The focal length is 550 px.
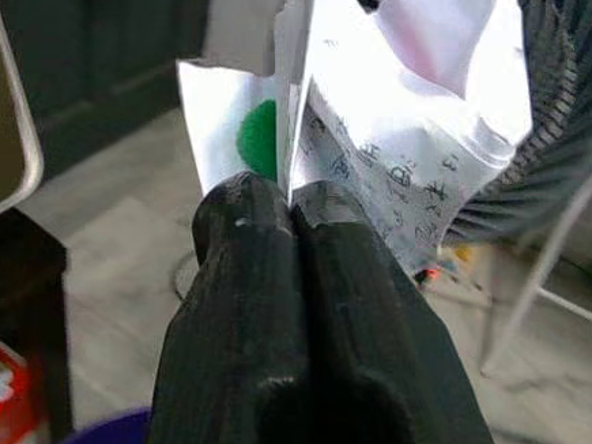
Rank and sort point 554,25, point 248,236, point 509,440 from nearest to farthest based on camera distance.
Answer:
point 248,236
point 554,25
point 509,440

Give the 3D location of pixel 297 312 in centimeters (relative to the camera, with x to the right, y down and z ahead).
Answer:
(0.0, 1.1, 6.6)

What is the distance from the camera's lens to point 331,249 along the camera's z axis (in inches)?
2.95

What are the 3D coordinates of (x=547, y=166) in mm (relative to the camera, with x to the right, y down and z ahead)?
(174, -39, 401)

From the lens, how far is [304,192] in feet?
0.344

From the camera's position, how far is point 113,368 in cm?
91.5

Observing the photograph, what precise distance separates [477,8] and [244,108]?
0.056m

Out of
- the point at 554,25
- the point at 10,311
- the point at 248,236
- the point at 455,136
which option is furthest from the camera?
the point at 10,311

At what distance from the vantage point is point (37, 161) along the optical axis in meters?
0.451

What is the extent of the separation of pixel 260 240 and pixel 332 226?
0.014 meters

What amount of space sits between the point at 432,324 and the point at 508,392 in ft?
3.620

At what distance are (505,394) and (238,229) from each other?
43.48 inches

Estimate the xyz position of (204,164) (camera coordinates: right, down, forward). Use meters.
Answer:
(-0.021, -0.013, 0.127)

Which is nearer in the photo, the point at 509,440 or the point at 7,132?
the point at 7,132

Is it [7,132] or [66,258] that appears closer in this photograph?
[7,132]

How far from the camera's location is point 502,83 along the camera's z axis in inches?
4.70

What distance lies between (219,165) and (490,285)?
1.232m

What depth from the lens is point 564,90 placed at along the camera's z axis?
15.02 inches

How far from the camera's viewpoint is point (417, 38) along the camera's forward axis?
126 millimetres

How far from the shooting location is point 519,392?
1.075m

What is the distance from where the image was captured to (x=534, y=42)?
1.253ft

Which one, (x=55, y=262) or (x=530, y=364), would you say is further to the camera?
(x=530, y=364)
